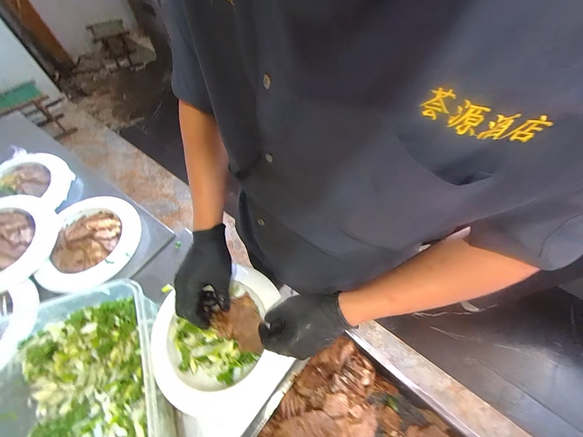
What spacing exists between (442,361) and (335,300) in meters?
1.28

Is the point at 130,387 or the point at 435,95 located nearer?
the point at 435,95

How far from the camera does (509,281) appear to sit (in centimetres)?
29.7

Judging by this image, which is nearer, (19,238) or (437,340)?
(19,238)

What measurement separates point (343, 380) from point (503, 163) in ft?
1.48

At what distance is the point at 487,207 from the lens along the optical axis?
217mm

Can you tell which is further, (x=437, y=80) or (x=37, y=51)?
(x=37, y=51)

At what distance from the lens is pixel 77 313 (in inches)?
18.76

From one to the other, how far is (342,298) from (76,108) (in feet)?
6.30

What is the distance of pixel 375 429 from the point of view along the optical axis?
0.48 m

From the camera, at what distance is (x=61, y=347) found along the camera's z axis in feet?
1.60

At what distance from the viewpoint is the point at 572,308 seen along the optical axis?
145.7cm

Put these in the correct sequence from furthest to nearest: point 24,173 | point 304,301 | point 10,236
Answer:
1. point 24,173
2. point 10,236
3. point 304,301

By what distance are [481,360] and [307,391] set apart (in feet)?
4.31

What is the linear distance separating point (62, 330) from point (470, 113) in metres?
0.71

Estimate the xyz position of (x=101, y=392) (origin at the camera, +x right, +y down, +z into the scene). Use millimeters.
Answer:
(-355, 325, 467)

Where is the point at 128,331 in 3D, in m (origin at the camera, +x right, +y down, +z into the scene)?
(-0.322, 0.225, 0.497)

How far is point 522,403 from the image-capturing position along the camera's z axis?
4.073ft

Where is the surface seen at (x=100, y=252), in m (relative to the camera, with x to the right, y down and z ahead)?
(-0.436, 0.078, 0.572)

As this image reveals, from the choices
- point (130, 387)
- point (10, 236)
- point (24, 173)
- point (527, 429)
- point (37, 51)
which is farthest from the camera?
point (37, 51)

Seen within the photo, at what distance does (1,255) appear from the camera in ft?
1.69

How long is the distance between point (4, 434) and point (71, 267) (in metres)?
0.29

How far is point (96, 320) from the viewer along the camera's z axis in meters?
0.50
